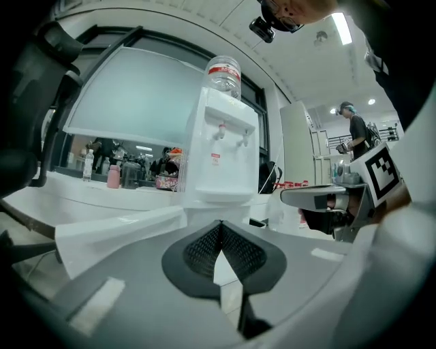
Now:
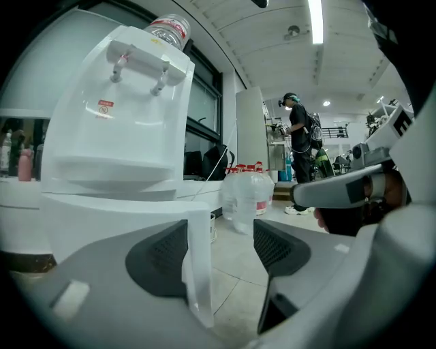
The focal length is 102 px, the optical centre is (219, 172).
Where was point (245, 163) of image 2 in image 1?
[293, 180]
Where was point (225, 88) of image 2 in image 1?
[268, 104]
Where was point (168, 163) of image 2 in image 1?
[251, 191]
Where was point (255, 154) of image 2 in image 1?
[301, 169]
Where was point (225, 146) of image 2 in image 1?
[273, 163]
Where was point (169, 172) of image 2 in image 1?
[251, 196]
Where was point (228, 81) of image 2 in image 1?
[271, 96]
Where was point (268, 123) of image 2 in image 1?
[314, 137]
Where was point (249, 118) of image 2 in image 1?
[295, 133]
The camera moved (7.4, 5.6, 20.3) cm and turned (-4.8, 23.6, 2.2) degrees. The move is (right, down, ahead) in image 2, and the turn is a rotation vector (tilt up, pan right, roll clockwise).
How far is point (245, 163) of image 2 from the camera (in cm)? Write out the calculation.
Same point in image 1: (293, 180)
Lens distortion: too large to triangulate
Depth ≈ 136.4 cm
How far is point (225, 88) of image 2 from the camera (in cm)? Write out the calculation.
Same point in image 1: (268, 104)
Lens distortion: too large to triangulate
Depth ≈ 158.3 cm
